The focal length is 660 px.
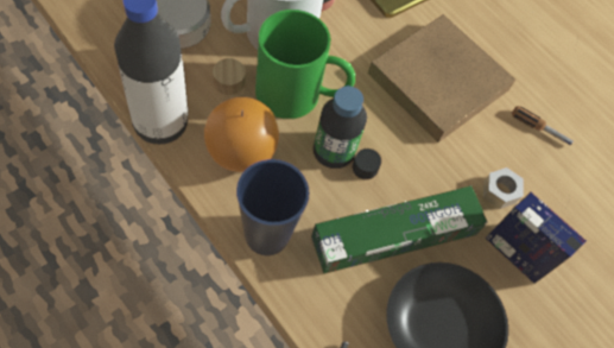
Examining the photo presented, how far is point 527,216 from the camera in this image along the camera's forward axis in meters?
0.685

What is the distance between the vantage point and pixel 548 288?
2.441ft

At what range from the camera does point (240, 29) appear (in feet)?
2.723

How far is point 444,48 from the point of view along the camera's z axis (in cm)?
85.3

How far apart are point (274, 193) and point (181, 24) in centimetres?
26.3

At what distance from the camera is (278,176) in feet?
2.216

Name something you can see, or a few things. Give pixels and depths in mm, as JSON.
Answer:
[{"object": "cup", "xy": [271, 202], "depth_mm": 719}, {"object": "bottle", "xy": [151, 70], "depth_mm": 650}, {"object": "can", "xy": [184, 11], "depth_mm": 826}, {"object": "bowl", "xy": [447, 322], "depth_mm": 709}]

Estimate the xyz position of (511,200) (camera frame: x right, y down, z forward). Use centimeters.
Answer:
(23.0, 3.0, 76.7)

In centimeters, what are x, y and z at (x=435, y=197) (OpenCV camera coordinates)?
(13.9, 2.6, 73.7)

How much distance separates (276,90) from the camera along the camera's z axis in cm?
76.3

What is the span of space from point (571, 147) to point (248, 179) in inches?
16.43

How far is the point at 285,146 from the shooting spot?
0.792 metres

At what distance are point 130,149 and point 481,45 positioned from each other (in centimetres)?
94.5

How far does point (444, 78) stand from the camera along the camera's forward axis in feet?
2.725
